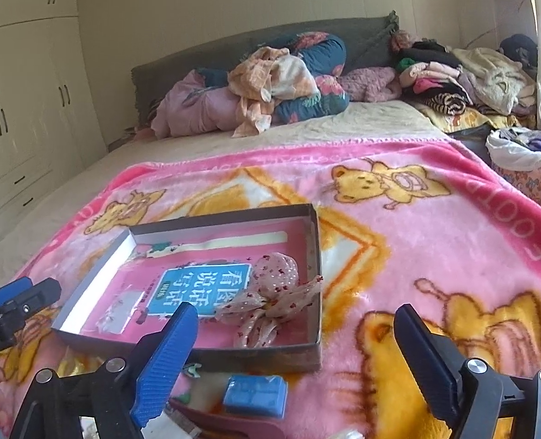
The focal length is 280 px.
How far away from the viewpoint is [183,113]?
1.39m

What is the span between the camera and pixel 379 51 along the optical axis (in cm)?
159.6

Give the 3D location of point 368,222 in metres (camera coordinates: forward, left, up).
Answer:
(0.371, -0.135, -0.003)

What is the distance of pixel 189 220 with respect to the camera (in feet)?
1.35

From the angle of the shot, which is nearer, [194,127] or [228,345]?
[228,345]

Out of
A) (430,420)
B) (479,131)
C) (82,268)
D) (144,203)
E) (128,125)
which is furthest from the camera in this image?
(128,125)

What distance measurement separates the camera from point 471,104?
3.789 ft

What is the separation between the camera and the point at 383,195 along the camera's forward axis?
0.43m

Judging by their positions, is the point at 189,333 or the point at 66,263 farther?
the point at 66,263

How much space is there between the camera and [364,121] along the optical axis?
3.291 ft

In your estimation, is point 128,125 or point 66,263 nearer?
point 66,263

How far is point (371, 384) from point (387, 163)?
1.559ft

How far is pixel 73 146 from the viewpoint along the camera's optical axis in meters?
2.24

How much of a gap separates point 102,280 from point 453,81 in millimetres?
1681

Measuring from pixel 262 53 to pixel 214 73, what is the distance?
749 millimetres

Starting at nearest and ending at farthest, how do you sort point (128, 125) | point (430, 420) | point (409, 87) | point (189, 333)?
point (189, 333)
point (430, 420)
point (409, 87)
point (128, 125)

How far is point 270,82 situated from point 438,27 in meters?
1.66

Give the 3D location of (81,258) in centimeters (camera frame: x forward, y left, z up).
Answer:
(44.5, 36.2, -6.8)

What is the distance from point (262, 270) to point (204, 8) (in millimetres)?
2482

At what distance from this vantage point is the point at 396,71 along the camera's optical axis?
4.715 feet

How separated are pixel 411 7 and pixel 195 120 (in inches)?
73.49

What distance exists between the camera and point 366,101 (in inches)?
56.33

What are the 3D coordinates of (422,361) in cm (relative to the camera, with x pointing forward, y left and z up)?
(7.7, -5.1, -4.8)
